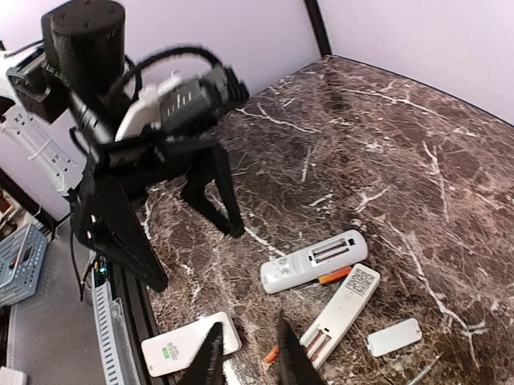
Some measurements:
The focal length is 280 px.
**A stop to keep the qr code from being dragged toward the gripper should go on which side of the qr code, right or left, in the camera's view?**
left

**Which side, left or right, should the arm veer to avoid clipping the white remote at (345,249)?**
left

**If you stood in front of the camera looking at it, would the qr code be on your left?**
yes

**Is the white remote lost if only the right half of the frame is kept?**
no

